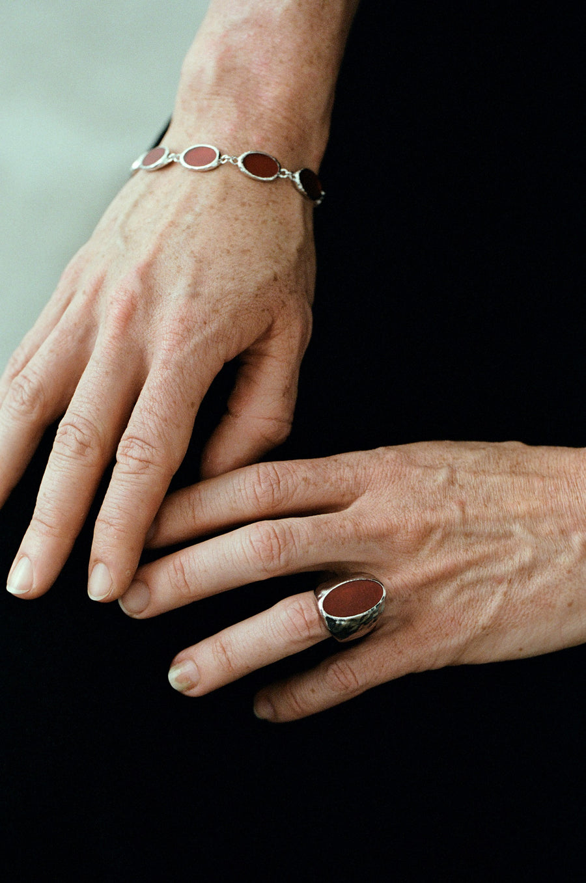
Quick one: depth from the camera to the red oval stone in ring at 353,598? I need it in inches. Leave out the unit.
10.9
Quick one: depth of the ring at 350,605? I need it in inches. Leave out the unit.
10.9
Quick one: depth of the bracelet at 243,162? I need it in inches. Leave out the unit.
12.7
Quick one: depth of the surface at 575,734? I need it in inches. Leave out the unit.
11.3
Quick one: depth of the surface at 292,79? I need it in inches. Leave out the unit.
13.6
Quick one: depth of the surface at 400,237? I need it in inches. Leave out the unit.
13.8
